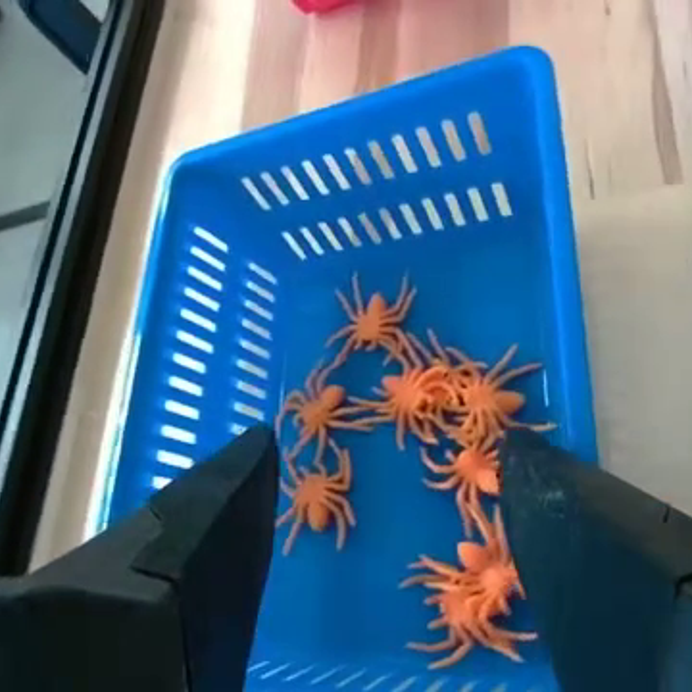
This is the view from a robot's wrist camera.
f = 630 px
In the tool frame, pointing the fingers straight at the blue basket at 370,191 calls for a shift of 0.1cm left and 3.7cm up.
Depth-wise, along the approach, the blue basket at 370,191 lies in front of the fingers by 9.4cm.
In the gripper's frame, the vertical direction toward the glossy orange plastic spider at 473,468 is down.
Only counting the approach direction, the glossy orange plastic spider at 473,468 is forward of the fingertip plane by 4.9cm.
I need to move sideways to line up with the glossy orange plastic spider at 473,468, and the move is 2.6cm right.
